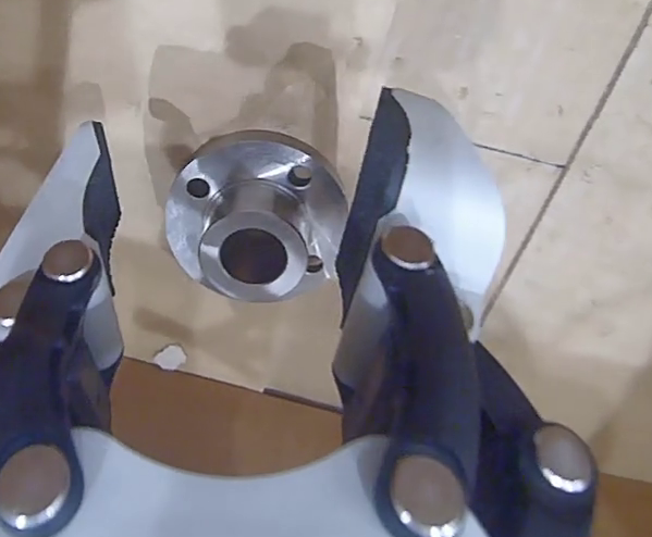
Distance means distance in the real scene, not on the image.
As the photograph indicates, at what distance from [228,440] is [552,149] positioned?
136 millimetres

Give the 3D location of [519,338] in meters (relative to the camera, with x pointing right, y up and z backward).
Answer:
(0.062, -0.022, -0.192)

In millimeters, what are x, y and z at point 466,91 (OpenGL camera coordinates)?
(38, 47, -142)

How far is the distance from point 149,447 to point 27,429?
114mm

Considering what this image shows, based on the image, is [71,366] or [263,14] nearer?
[71,366]

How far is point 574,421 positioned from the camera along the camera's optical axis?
219mm

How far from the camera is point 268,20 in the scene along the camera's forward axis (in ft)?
0.421

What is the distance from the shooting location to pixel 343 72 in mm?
137

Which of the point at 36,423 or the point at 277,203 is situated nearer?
the point at 36,423

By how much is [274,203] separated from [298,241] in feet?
0.039

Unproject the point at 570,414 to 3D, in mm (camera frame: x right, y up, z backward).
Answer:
(86, -51, -217)

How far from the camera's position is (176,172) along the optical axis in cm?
15.4

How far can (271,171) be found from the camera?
0.142 metres

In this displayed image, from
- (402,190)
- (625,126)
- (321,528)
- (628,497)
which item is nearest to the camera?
(321,528)

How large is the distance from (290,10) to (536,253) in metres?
0.105

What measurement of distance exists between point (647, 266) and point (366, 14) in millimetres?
119

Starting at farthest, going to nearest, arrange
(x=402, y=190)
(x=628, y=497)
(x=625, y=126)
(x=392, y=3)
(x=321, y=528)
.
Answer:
(x=628, y=497)
(x=625, y=126)
(x=392, y=3)
(x=402, y=190)
(x=321, y=528)

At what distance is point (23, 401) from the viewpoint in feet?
0.224

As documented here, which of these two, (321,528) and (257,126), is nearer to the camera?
(321,528)

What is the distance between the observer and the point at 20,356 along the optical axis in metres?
0.073

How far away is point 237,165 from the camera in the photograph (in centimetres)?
14.1

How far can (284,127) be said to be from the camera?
0.146 metres

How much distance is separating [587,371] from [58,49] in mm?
203
